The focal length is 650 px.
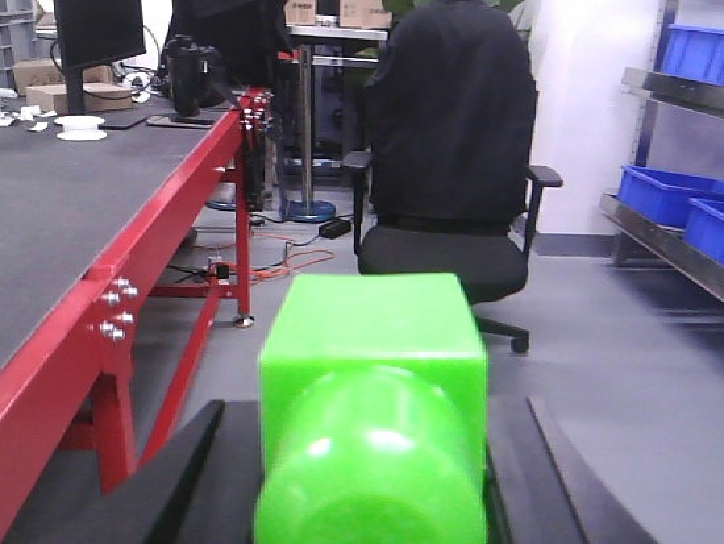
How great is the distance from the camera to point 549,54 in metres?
2.776

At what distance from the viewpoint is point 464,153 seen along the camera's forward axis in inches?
81.39

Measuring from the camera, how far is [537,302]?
2511 millimetres

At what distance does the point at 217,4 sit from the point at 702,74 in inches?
62.33

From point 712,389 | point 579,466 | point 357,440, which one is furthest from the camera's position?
point 712,389

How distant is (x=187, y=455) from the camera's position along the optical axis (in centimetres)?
9.5

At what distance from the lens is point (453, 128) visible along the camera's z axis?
2.061 metres

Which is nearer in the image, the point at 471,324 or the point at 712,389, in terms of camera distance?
the point at 471,324

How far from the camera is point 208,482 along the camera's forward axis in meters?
0.094

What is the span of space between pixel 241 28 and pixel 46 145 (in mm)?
975

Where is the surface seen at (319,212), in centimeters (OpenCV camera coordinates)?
(-21.0, -29.1, 318.0)

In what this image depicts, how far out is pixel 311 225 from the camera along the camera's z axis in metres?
3.110

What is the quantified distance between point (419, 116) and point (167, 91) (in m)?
0.780

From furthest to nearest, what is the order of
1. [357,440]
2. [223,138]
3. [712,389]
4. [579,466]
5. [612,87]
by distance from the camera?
[612,87] → [712,389] → [223,138] → [579,466] → [357,440]

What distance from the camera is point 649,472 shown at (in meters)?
1.673

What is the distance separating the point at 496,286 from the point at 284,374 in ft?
5.631

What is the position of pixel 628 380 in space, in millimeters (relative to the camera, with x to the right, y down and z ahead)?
(834, 338, 2049)

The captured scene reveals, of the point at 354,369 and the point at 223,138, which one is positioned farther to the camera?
the point at 223,138

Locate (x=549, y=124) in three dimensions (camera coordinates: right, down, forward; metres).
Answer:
(0.804, -0.633, 2.778)

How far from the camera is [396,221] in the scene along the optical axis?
2129 mm

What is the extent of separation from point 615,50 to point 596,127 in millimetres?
305

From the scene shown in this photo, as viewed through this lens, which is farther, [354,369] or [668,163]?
[668,163]

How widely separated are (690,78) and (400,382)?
8.012 feet
